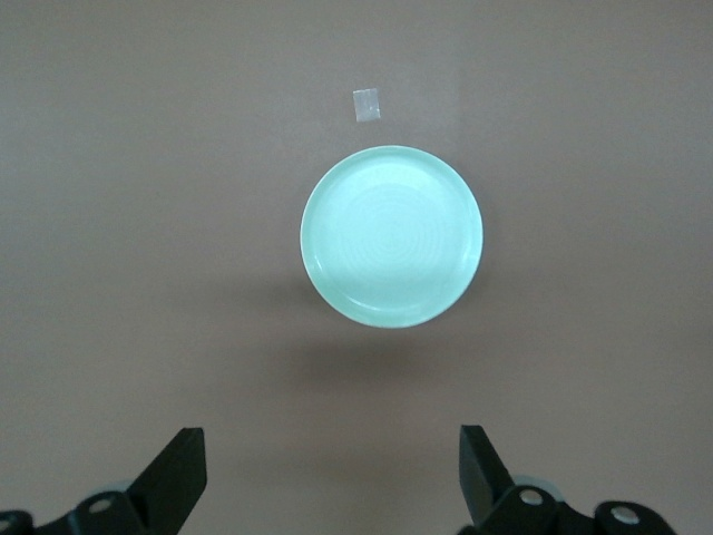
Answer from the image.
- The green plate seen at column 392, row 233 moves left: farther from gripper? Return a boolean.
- false
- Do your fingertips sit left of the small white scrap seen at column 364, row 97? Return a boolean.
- true
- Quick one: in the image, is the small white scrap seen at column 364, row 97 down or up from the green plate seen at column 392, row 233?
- up
